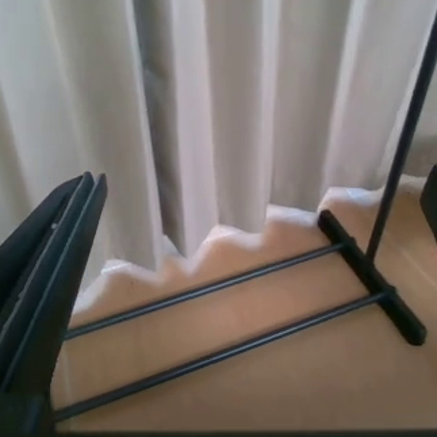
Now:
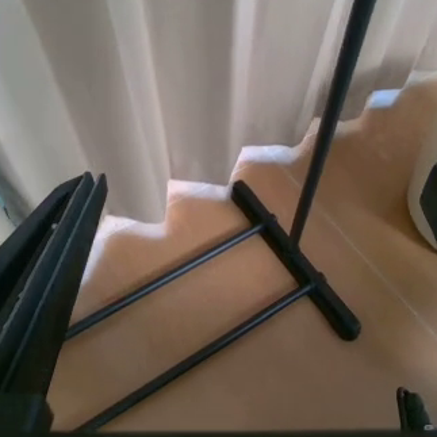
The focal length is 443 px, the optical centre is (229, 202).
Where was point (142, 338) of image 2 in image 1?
[234, 316]
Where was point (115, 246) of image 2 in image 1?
[218, 248]
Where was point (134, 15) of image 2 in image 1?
[271, 58]
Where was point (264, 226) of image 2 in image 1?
[344, 246]
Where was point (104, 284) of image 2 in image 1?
[207, 273]
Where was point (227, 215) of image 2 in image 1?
[313, 237]
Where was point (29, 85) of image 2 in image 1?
[197, 93]
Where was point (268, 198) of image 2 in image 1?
[349, 226]
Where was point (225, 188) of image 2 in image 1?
[313, 216]
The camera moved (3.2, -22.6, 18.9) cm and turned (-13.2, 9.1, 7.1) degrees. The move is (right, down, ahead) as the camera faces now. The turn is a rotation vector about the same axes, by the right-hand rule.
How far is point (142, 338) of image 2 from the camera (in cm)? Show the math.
In image 1: (234, 316)
Lens distortion: small
Without the rotation = (234, 316) rotated by (13.2, -9.1, -7.1) degrees = (172, 215)
Parallax in y = 215 - 338 = -123 px
Pixels from centre = 215 - 202 = 13 px
Depth = (focal length * move down - pixels from centre * move ahead) / parallax = (443 * (-22.6) - 13 * 18.9) / (-123) = (-10011.8 - 245.7) / (-123) = -10257.5 / (-123) = 83.4 cm
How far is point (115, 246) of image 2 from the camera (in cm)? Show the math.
In image 1: (218, 248)
Lens distortion: small
Without the rotation = (218, 248) rotated by (13.2, -9.1, -7.1) degrees = (146, 151)
Parallax in y = 151 - 246 = -95 px
Pixels from centre = 151 - 202 = -51 px
Depth = (focal length * move down - pixels from centre * move ahead) / parallax = (443 * (-22.6) - (-51) * 18.9) / (-95) = (-10011.8 - (-963.9)) / (-95) = -9047.9 / (-95) = 95.2 cm
